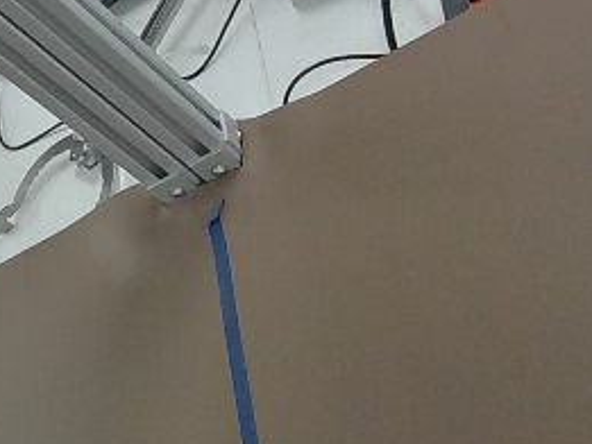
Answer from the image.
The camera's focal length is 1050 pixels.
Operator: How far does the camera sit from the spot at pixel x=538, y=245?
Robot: 0.535 m.
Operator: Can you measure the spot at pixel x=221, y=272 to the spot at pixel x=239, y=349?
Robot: 0.054 m.
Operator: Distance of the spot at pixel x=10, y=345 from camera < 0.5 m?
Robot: No.
